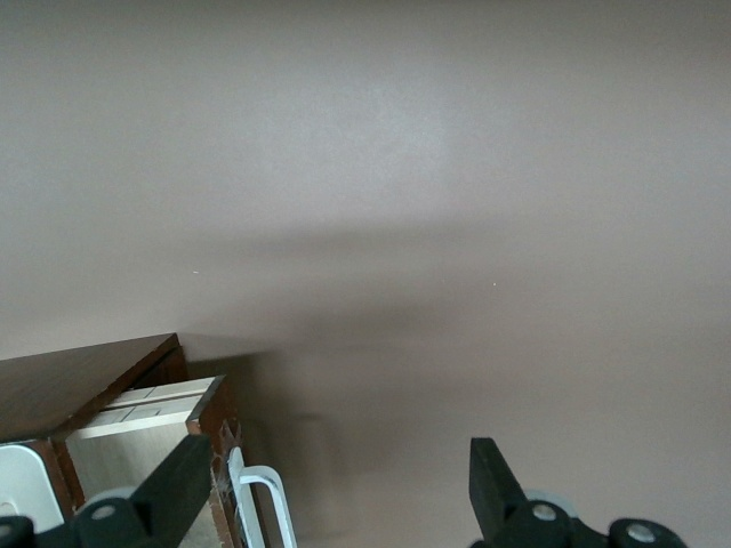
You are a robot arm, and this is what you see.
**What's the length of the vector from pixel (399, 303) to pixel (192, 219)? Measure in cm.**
Looks like 24.3 cm.

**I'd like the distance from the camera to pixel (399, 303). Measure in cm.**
Maybe 50.0 cm.

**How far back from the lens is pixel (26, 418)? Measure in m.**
It's about 0.337 m away.

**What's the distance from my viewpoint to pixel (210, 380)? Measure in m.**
The camera is 0.386 m from pixel (210, 380).

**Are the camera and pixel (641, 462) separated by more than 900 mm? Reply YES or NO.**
NO

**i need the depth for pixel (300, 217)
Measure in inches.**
Pixel (300, 217) sits about 18.7 in away.

